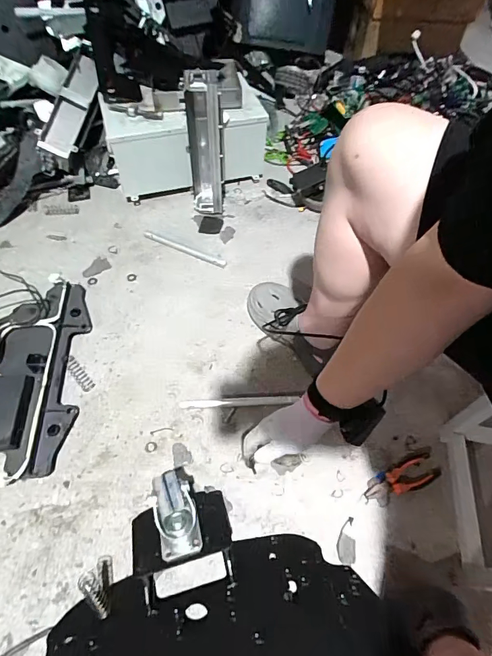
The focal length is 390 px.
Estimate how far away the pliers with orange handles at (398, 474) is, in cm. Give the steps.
Edge pixels: (364, 495), (430, 457)
Real size ≈ 15.0 cm
Size in pixels = √((430 − 364)² + (495 − 457)²) = 76 px
Distance from the camera = focal length × real size / size in pixels = 390 × 15.0 / 76 = 77.0 cm
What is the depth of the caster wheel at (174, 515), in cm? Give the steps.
Edge pixels: (168, 470), (183, 558)
Real size ≈ 14.7 cm
Size in pixels = √((183 − 168)² + (558 − 470)²) = 89 px
Distance from the camera = focal length × real size / size in pixels = 390 × 14.7 / 89 = 64.4 cm
